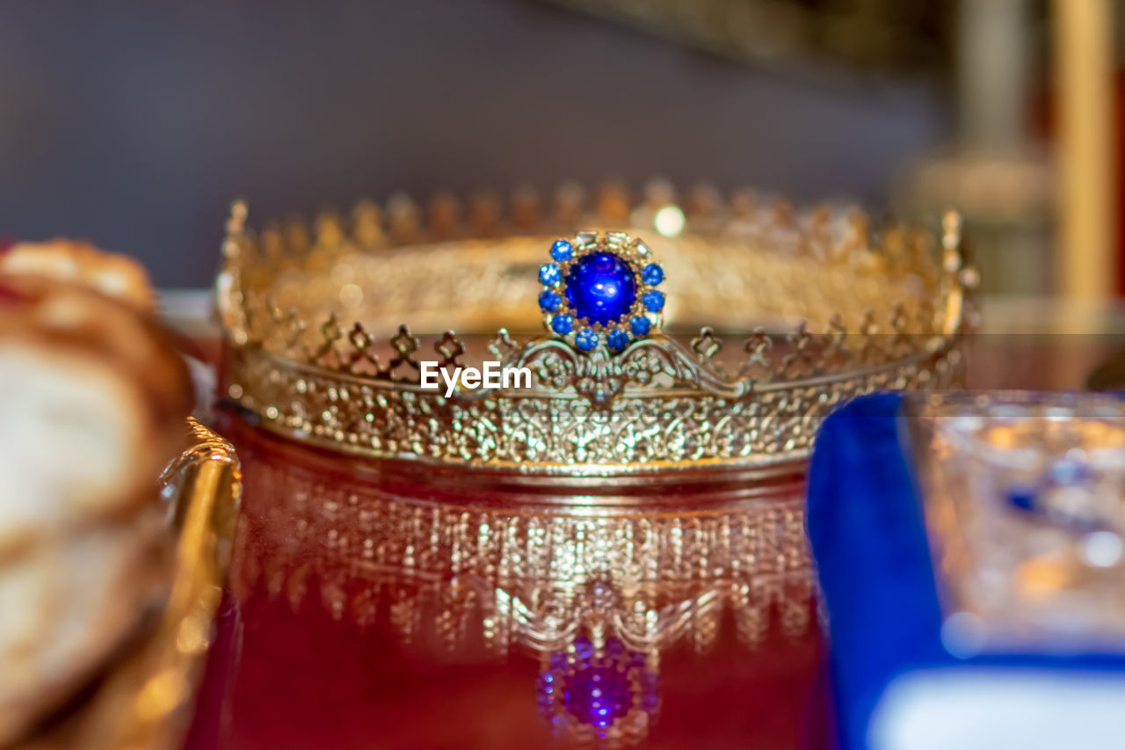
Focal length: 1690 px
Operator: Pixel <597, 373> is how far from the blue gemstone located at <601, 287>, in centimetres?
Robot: About 1.9 cm, straight-line.
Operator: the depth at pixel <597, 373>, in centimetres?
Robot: Somewhere near 37.0 cm.
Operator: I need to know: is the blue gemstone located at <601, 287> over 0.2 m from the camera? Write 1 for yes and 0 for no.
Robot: 1
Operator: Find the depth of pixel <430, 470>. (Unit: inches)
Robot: Pixel <430, 470> sits about 15.1 in away.
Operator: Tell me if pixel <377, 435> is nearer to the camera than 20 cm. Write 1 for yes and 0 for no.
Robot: 0
